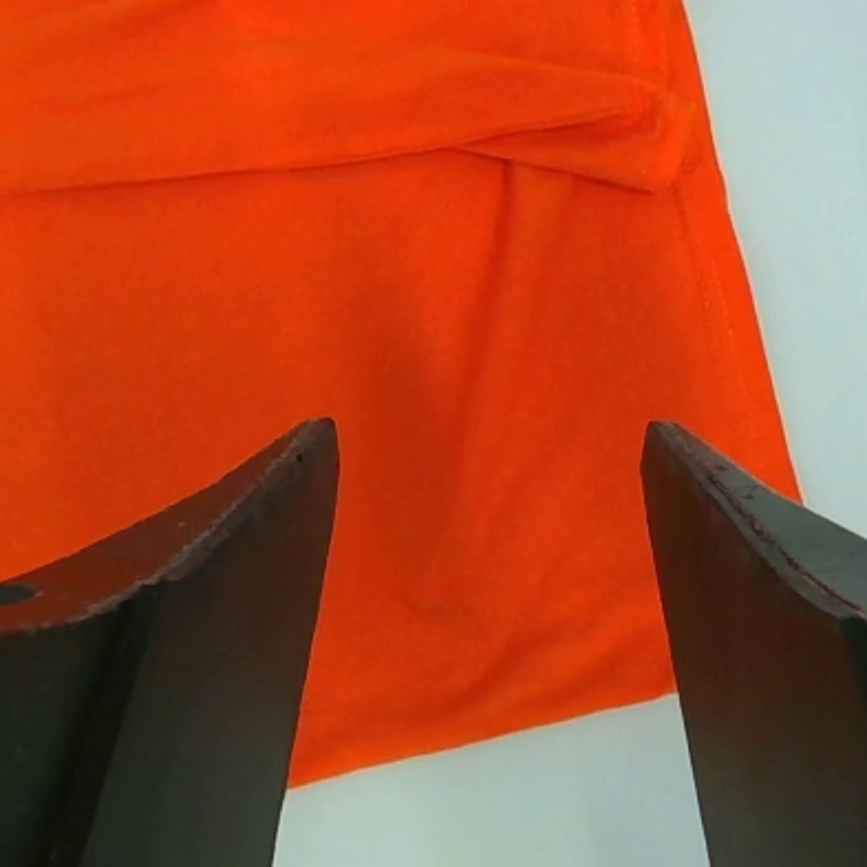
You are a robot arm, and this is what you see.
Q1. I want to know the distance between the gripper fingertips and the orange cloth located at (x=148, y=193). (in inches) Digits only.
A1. 8.4

